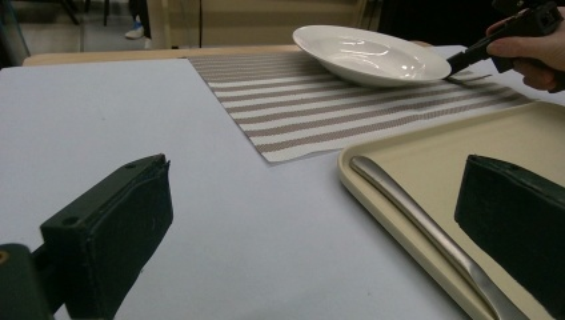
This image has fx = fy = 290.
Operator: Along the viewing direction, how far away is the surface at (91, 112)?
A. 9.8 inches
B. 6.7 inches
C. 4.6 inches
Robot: A
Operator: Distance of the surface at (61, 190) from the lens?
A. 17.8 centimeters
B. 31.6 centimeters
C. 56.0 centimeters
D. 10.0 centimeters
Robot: A
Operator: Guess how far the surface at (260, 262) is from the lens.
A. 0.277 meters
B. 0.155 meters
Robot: B
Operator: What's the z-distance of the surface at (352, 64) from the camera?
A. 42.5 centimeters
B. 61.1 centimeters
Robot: A
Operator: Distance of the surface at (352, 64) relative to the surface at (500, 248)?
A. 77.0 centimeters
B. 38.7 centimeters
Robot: B
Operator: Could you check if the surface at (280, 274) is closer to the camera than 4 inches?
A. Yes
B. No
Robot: B
